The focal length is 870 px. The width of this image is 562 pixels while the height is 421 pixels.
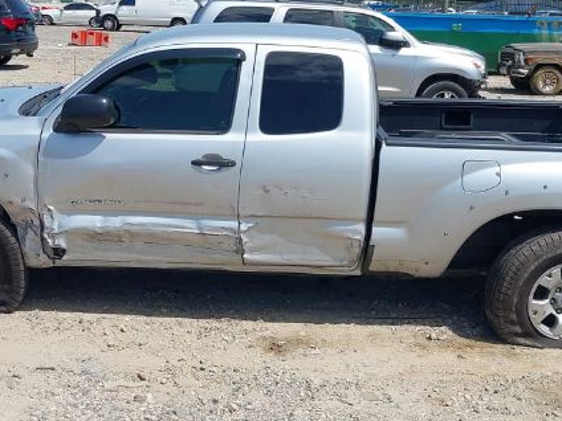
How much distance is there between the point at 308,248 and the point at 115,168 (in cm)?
123

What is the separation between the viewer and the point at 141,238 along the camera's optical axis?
524cm

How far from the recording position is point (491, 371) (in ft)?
16.4

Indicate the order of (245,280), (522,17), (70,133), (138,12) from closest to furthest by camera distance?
1. (70,133)
2. (245,280)
3. (522,17)
4. (138,12)

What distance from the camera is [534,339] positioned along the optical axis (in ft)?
17.4

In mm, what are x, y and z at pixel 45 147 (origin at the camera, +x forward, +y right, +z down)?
(5174, -1396, -375)

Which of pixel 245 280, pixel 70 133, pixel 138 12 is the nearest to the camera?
pixel 70 133

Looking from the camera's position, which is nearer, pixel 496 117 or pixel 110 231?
pixel 110 231

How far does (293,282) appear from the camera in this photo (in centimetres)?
631

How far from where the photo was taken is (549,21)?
22281 millimetres

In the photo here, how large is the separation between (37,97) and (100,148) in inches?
43.5

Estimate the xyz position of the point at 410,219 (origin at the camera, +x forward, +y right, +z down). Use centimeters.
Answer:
(517, 76, 5)

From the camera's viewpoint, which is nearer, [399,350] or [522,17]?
[399,350]

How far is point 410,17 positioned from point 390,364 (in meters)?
17.2

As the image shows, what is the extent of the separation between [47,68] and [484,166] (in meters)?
18.0

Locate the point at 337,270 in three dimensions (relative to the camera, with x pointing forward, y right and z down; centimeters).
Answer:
(531, 34, 36)

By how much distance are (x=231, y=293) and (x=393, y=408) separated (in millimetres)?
1817

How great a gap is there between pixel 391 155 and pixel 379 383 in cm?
130

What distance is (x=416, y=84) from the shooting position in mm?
14052

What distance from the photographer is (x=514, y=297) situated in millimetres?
5203

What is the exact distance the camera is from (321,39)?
5373 mm

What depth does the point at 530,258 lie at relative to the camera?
5.14m

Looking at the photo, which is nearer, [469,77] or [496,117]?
[496,117]
